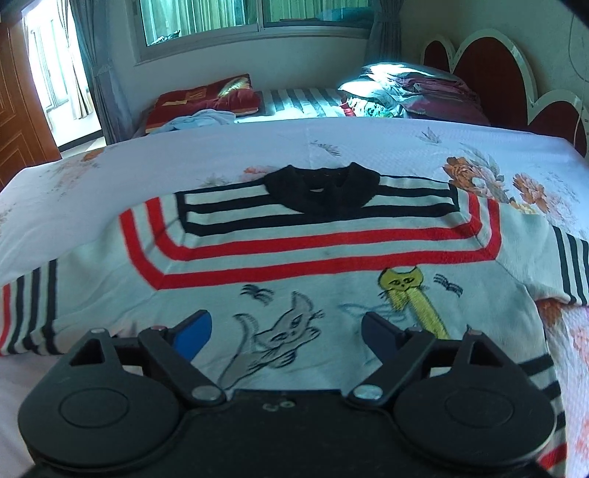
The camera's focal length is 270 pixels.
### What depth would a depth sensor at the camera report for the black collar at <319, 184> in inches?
14.2 inches

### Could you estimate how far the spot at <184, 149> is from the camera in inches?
18.2 inches

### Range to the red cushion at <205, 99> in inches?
51.9 inches

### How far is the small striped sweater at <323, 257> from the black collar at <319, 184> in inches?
5.0 inches

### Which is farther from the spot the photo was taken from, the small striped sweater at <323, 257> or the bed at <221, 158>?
the bed

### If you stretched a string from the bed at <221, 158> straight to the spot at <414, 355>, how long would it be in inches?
16.8 inches

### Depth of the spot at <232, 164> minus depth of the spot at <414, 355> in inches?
13.3 inches

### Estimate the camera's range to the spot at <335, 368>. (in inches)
7.9 inches

